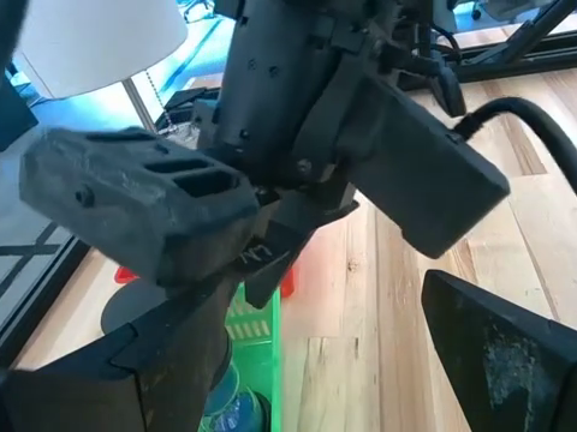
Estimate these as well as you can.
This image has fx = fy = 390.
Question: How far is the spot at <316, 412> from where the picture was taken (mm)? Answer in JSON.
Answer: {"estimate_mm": 259}

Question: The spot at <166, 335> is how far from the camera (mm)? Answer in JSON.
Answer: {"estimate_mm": 68}

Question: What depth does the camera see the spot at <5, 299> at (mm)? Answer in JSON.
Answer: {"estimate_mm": 1732}

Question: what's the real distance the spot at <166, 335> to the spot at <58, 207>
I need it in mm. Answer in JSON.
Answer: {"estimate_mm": 44}

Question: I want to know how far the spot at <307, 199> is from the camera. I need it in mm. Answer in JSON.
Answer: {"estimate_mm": 195}

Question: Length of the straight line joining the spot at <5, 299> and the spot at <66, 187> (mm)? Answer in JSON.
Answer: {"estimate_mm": 2080}

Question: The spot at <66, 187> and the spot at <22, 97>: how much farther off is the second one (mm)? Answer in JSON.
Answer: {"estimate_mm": 3150}

